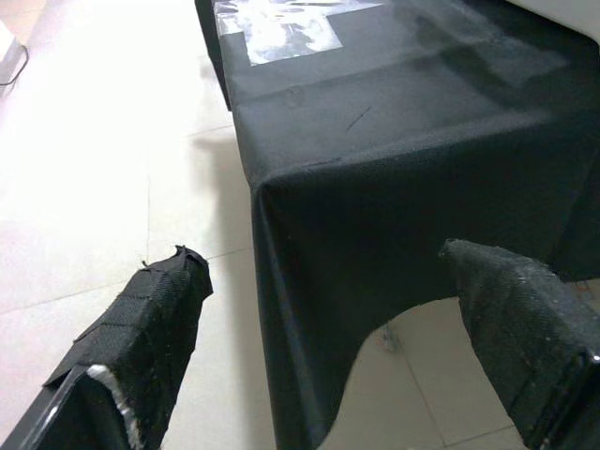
Prompt: Measure the point at column 148, row 297 to the point at column 169, row 349, straight line.
(a) 4.4 cm
(b) 2.3 cm
(c) 1.2 cm
Response: c

Prompt: Measure how far the point at column 63, row 362 and the point at column 106, row 269 are from each other.
(a) 103.5 cm
(b) 259.3 cm
(c) 163.8 cm
Response: a

Prompt: Find the distance between the point at column 148, row 297 and the camera.
(a) 10.8 cm
(b) 7.4 cm
Response: b

